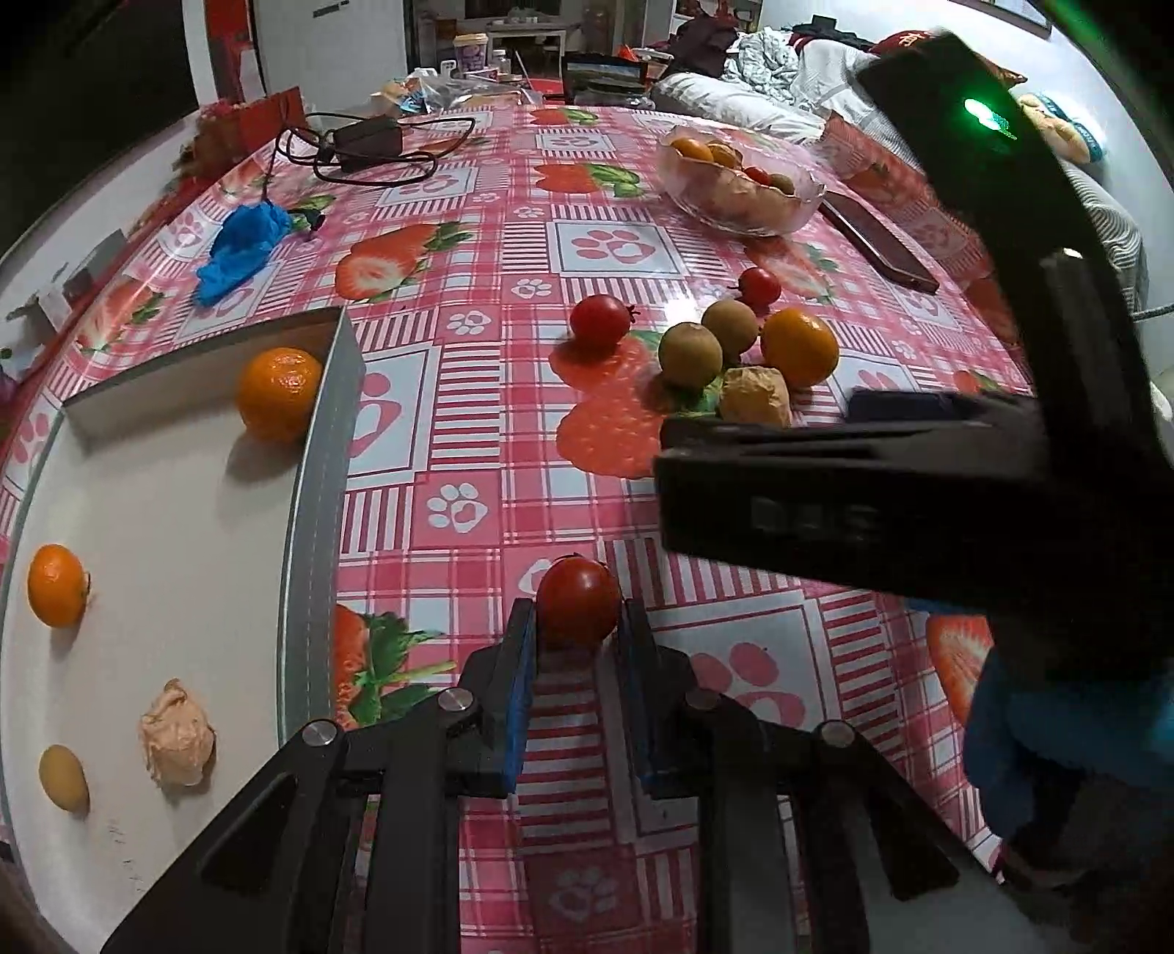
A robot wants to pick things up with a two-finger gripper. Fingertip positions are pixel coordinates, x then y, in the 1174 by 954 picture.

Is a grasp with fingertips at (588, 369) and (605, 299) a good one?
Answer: Yes

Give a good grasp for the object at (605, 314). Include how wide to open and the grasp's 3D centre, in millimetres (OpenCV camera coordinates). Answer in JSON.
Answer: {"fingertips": [[542, 327], [657, 336]], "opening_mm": 49, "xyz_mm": [10, -72, 181]}

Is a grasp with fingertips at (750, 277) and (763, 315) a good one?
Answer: Yes

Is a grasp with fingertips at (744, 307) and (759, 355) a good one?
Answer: No

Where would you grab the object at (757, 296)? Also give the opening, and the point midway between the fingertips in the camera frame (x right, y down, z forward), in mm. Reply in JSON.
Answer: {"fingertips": [[705, 285], [804, 307]], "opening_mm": 58, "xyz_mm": [95, -108, 206]}

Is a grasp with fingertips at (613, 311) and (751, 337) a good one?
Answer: No

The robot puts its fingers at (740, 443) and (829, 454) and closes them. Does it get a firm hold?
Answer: No

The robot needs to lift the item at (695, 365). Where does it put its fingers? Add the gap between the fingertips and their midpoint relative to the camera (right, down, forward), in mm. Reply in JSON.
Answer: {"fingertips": [[606, 355], [759, 385]], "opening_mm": 64, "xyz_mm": [44, -53, 171]}

